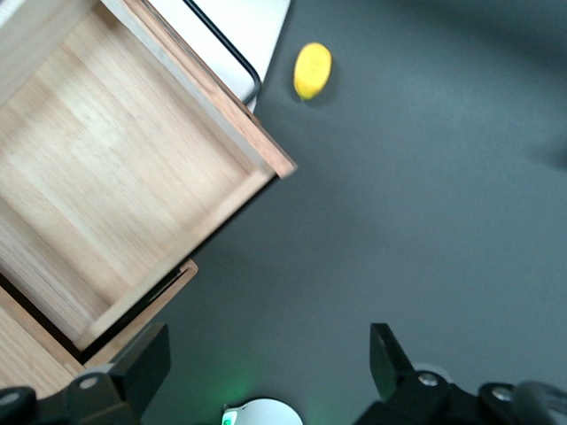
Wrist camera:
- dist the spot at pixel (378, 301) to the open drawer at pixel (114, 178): 477 mm
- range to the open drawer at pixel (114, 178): 397 mm
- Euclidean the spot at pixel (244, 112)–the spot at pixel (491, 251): 515 mm
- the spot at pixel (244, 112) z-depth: 296 mm
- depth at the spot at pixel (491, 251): 591 mm
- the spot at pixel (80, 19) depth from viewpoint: 362 mm
